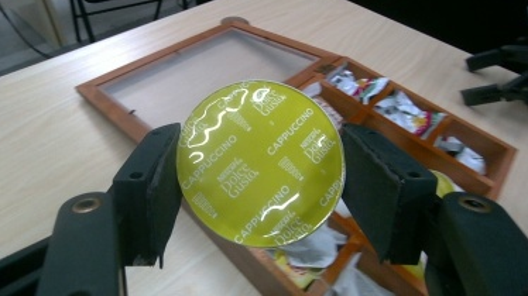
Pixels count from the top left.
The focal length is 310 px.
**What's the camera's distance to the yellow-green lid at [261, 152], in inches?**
3.6 in

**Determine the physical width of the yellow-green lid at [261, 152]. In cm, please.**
4.9 cm

